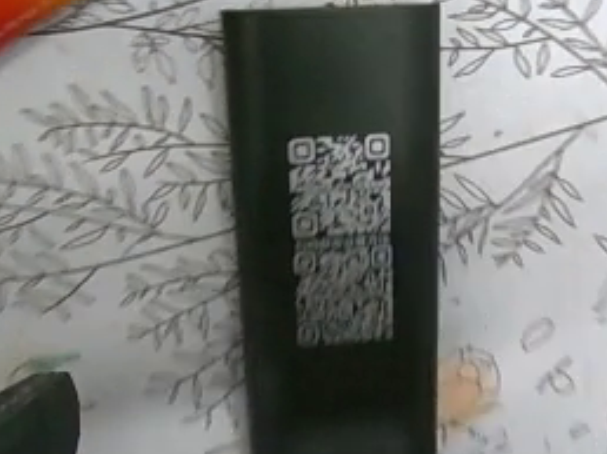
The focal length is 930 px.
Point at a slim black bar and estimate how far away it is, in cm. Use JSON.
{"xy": [332, 88], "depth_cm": 16.4}
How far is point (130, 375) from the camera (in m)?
0.19
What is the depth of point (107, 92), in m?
0.17
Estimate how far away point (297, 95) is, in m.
0.16
